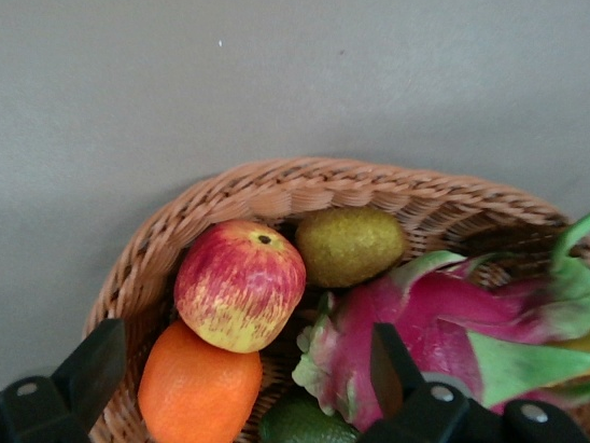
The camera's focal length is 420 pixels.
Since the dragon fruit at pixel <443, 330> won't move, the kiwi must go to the right in the image to meet it.
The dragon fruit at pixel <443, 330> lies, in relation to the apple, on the right side of it in the image.
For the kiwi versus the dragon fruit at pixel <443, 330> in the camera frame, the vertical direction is up.
